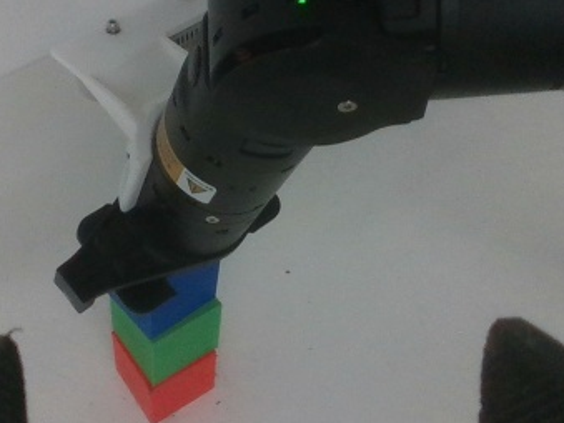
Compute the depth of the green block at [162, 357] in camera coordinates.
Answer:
44.6 centimetres.
